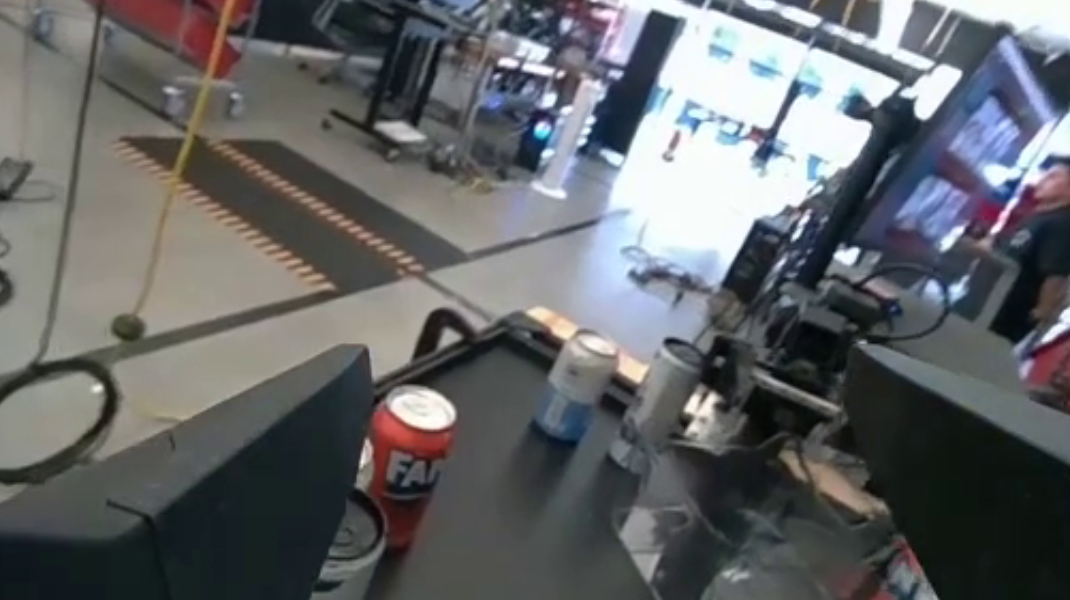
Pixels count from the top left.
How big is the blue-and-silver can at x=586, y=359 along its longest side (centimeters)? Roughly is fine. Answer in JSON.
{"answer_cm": 13}

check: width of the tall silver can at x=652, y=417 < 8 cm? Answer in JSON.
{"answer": true}

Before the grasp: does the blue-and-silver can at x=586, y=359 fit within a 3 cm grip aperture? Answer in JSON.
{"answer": false}

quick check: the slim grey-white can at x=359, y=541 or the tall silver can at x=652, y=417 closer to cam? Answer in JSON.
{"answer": "slim grey-white can"}

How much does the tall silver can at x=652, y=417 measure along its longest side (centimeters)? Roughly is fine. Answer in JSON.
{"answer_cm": 16}

